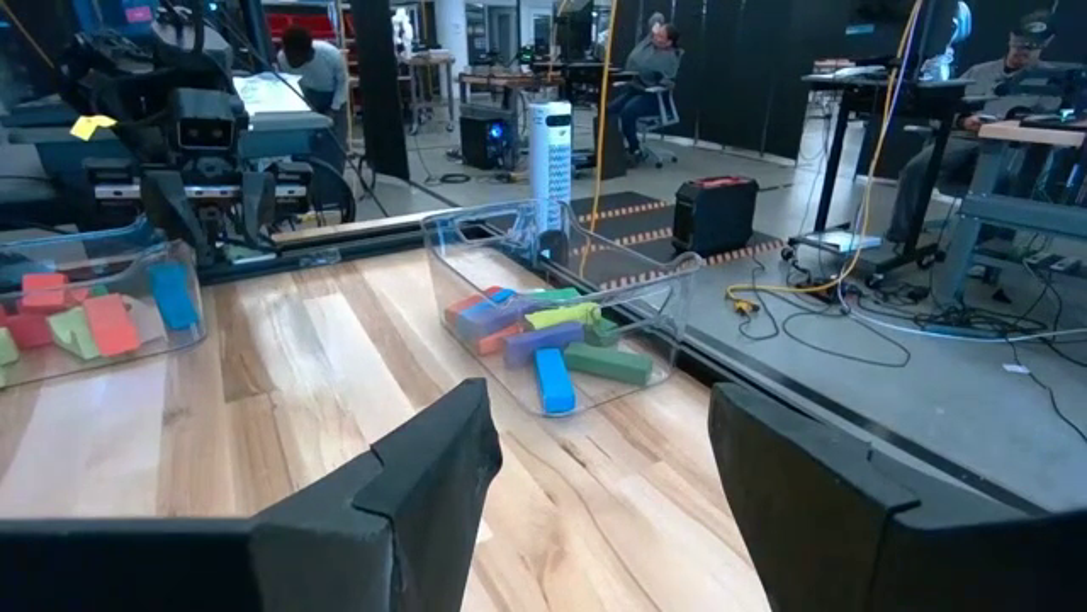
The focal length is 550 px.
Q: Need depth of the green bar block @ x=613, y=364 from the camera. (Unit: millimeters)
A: 481 millimeters
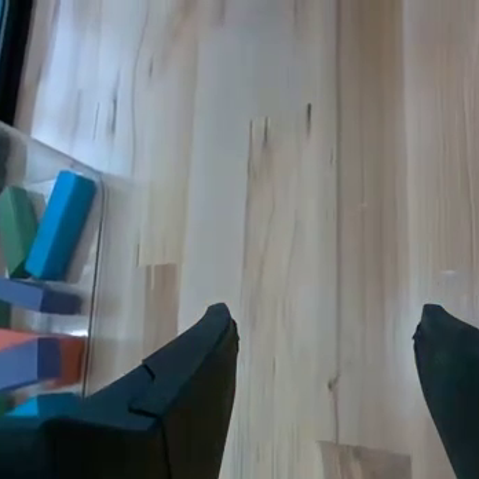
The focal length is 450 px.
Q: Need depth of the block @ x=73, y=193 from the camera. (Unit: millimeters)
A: 305 millimeters
